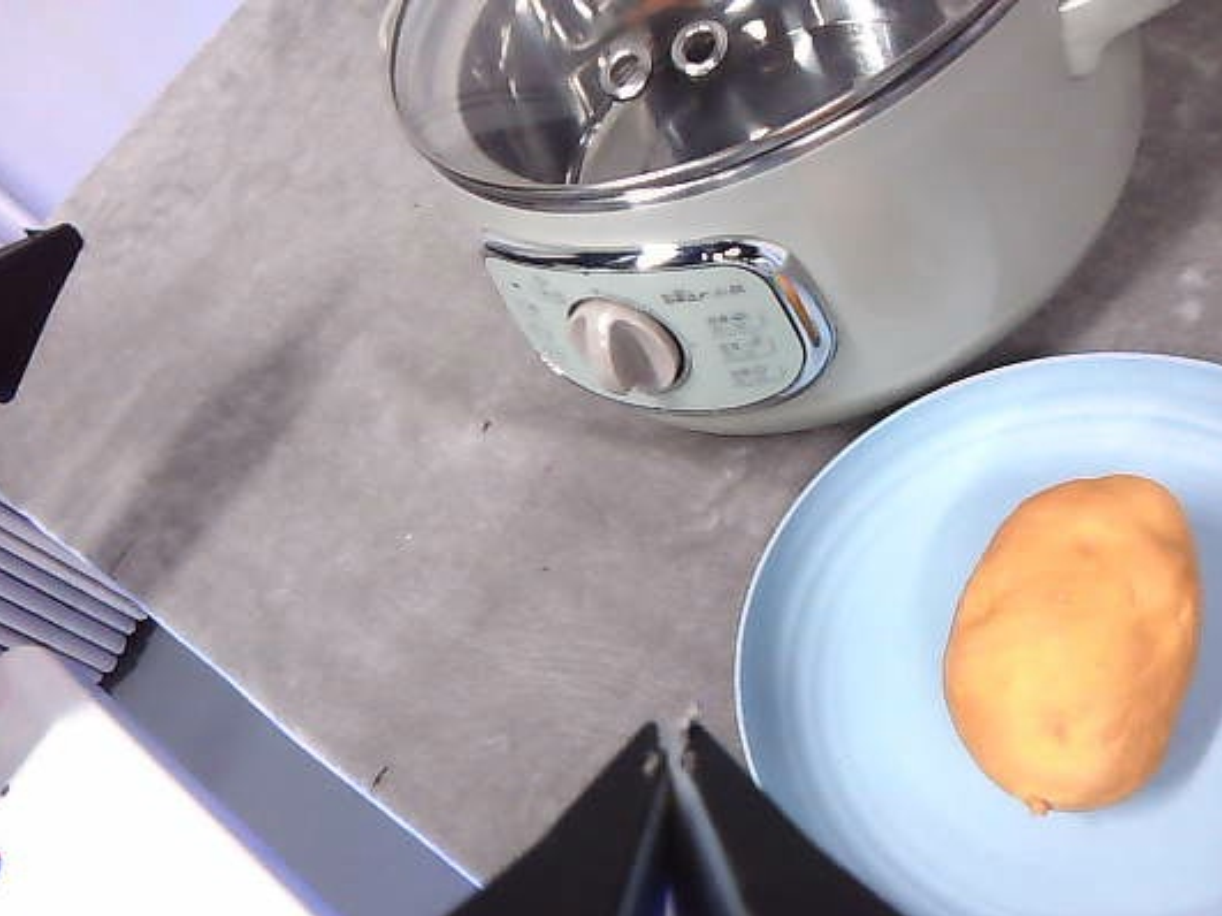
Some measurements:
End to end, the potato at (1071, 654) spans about 3.6 inches.
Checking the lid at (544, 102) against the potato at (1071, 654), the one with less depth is the potato.
